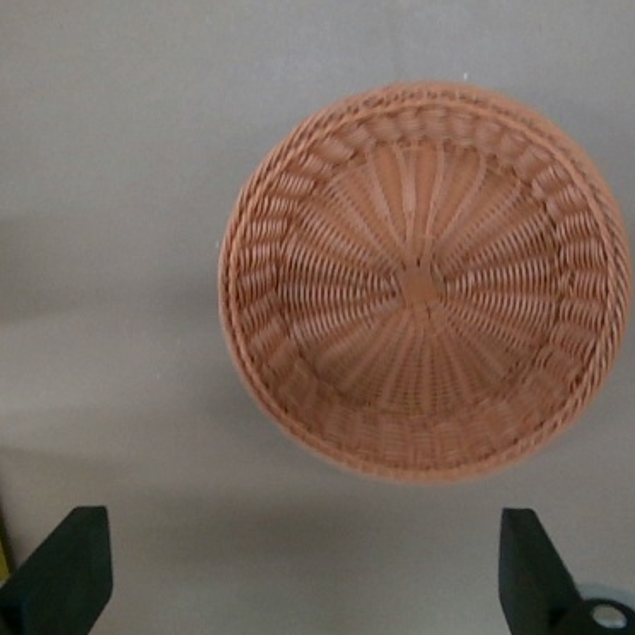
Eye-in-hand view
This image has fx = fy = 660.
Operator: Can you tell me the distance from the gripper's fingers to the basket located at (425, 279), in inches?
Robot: 14.2 in
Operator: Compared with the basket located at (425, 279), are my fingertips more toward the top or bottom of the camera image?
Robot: bottom
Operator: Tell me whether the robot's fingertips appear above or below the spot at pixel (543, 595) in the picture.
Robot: above
